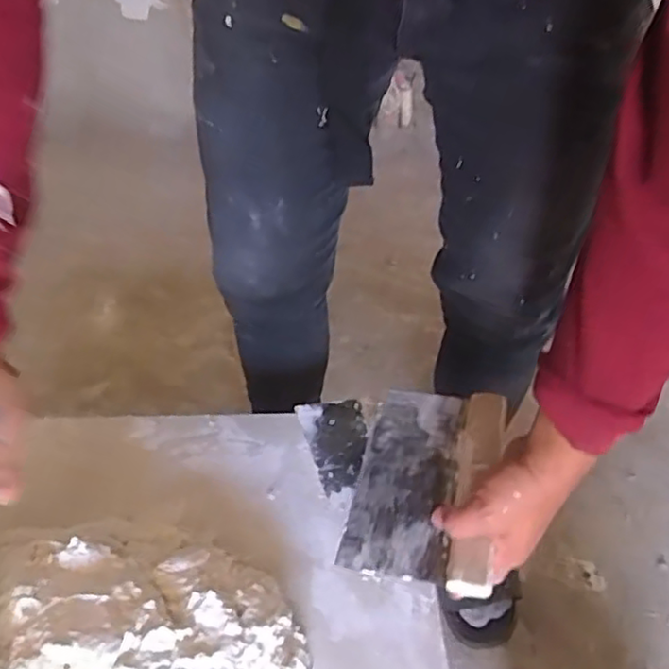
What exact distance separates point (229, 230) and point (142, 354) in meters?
0.594

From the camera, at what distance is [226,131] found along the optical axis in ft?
1.762

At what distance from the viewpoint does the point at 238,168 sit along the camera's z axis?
0.549 meters

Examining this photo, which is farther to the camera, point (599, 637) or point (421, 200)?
point (421, 200)

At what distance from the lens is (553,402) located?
429 mm

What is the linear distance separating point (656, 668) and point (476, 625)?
214mm

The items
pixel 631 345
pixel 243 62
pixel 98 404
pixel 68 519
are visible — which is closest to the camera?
pixel 631 345

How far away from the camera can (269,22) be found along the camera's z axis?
471 millimetres

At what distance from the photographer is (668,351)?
14.97 inches

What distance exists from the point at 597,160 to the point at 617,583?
1.974ft

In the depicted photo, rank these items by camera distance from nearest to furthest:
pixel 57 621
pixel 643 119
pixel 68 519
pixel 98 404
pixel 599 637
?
1. pixel 643 119
2. pixel 57 621
3. pixel 68 519
4. pixel 599 637
5. pixel 98 404

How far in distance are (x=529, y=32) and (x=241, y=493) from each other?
443 millimetres

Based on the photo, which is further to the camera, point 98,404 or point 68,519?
point 98,404

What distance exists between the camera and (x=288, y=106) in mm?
516

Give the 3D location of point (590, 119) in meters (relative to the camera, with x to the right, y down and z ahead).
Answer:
(0.196, -0.165, 0.495)

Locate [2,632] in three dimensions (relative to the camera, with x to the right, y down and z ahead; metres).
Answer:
(-0.216, 0.193, 0.418)

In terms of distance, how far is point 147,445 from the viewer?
62.2 cm

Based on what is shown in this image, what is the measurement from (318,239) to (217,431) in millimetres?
213

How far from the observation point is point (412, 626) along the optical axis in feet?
1.688

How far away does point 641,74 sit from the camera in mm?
318

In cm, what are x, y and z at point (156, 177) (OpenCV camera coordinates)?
(-39.0, -34.4, 141.2)

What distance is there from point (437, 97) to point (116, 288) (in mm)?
861

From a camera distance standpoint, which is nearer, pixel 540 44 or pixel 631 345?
pixel 631 345
